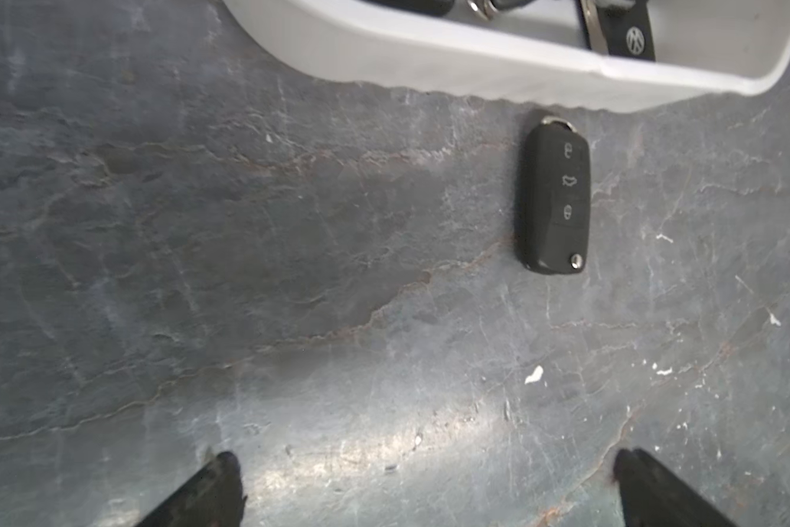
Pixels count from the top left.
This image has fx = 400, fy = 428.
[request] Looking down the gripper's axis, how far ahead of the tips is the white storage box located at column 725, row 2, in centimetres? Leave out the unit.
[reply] 16.4
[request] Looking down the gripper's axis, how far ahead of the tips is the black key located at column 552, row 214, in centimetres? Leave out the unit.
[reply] 10.1
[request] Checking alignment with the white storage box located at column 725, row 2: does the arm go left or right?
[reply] right
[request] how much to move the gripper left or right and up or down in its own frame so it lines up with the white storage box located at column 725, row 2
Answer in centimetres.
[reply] right: 14.8, up: 10.0
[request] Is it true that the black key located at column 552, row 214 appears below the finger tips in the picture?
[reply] no
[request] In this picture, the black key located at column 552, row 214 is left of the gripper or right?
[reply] right
